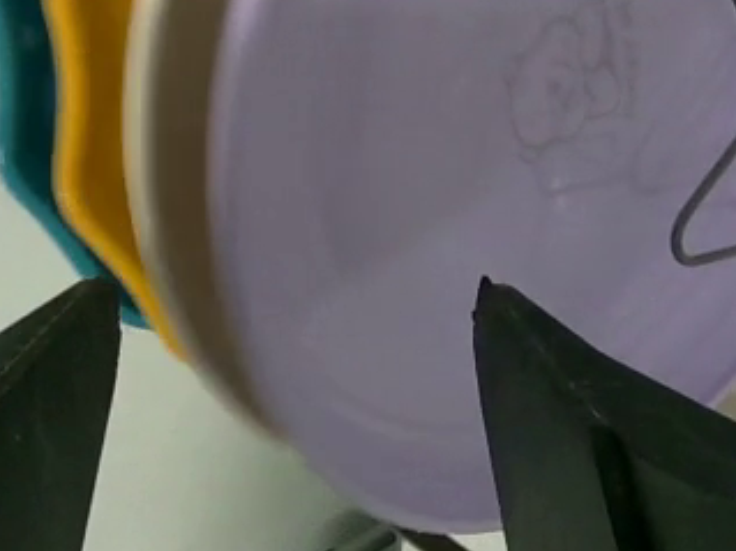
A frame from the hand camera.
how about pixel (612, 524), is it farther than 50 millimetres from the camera Yes
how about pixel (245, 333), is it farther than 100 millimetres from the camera Yes
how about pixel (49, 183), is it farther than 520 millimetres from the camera No
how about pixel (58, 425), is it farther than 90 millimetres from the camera Yes
